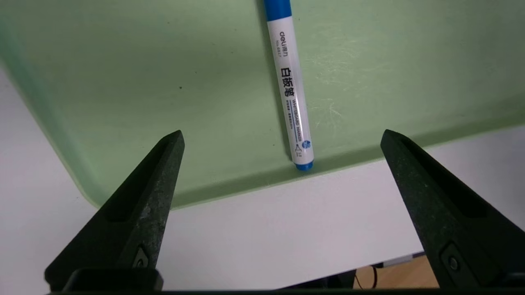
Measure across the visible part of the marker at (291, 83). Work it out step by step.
Actual span ≈ 1.5 cm
Opposite edges: (279, 86), (302, 82)
Span in pixels = √((302 − 279)² + (86 − 82)²) = 23 px
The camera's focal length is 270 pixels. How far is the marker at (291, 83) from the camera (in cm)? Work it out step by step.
Depth = focal length × actual span / span in pixels = 270 × 1.5 / 23 = 17.6 cm
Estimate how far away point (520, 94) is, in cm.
21.1
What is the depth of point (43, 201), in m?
0.201
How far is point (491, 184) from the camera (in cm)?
25.1
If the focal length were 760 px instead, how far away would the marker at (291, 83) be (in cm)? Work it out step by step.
Depth = focal length × actual span / span in pixels = 760 × 1.5 / 23 = 49.6 cm
